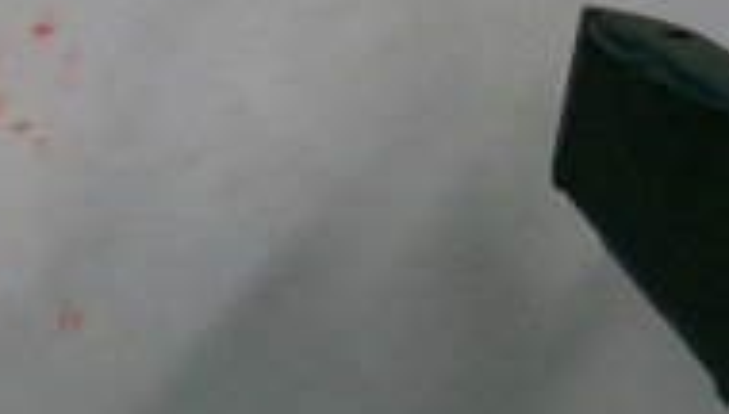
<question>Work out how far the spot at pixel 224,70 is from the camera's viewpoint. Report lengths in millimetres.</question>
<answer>140mm</answer>
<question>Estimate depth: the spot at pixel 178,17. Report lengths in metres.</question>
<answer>0.15m</answer>
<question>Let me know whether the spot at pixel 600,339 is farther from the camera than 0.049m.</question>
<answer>yes</answer>
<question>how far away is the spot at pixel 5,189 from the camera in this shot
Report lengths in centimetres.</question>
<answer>14cm</answer>
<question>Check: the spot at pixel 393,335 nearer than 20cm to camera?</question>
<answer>yes</answer>
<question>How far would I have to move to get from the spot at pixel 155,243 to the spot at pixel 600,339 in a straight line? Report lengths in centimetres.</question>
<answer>7cm</answer>
